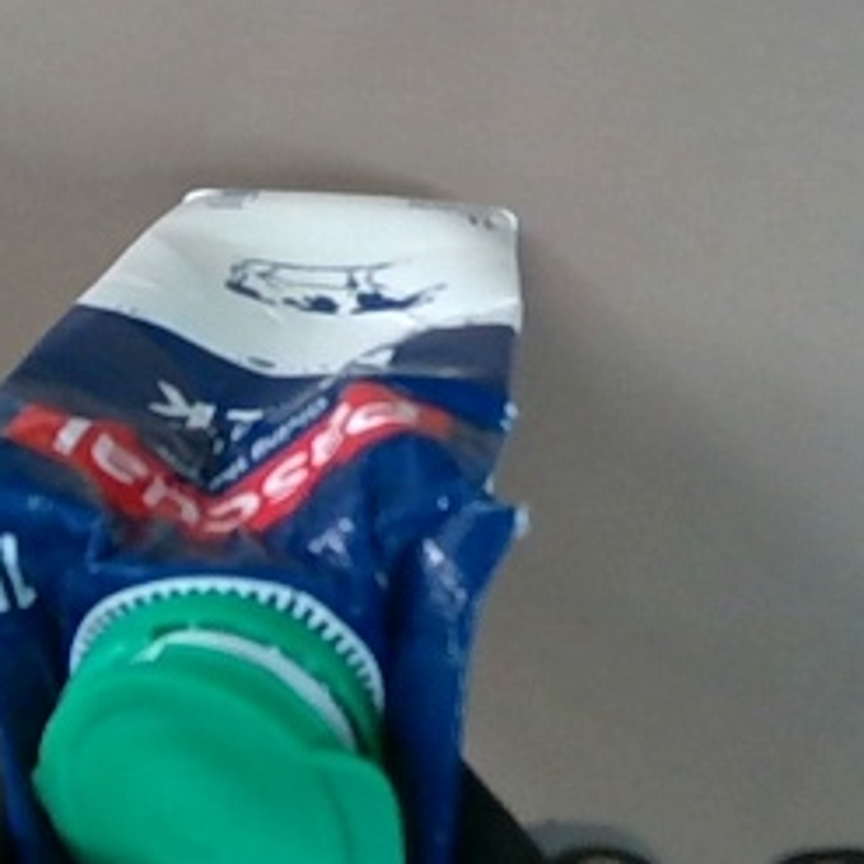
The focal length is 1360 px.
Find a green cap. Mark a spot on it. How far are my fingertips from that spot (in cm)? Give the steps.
Where the fingertips would meet: at (241, 757), depth ≈ 16.4 cm
Green cap: at (208, 781), depth ≈ 12.5 cm
Forward = object depth - fingertip depth = 12.5 - 16.4 = -3.9 cm
Right of the fingertips ≈ 0.0 cm
Down from the fingertips ≈ -1.2 cm
Straight-line distance = √(forward² + right² + down²) = √((-3.9)² + 0.0² + (-1.2)²) = 4.1 cm
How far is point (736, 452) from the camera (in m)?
0.329
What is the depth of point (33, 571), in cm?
13.9
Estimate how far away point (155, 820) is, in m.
0.127
